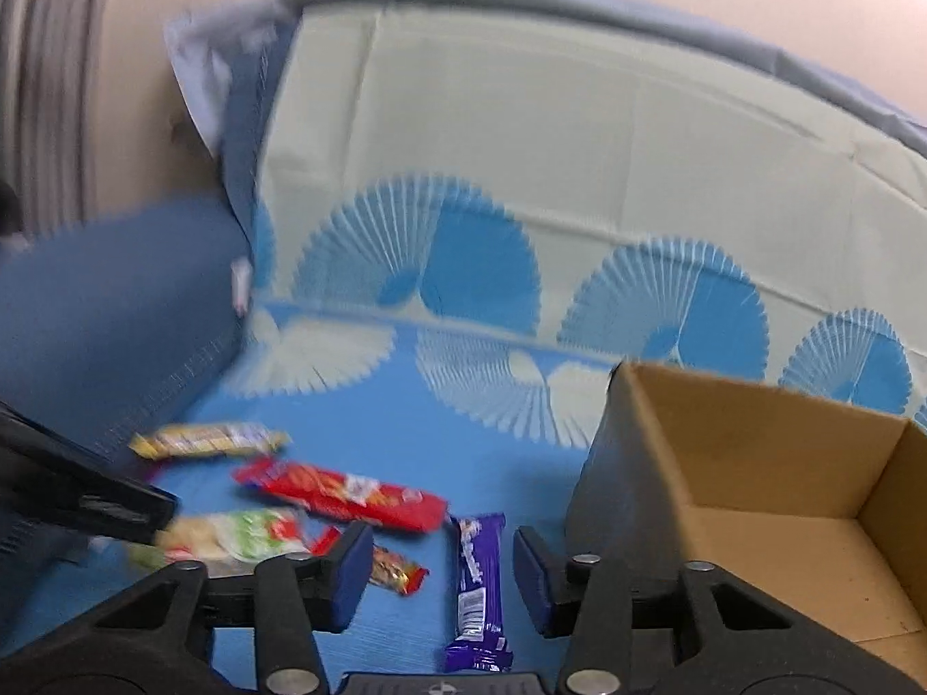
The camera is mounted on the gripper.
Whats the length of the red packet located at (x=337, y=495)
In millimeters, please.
Roughly 151 mm at its longest.
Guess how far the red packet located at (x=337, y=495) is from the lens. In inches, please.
Around 13.3 in.
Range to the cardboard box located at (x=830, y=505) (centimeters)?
The camera is 32.7 cm from the cardboard box located at (x=830, y=505).
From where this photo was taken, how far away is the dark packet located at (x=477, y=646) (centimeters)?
It's roughly 25.1 cm from the lens.
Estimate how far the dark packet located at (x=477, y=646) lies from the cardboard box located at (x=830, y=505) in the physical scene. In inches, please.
12.3 in or so.
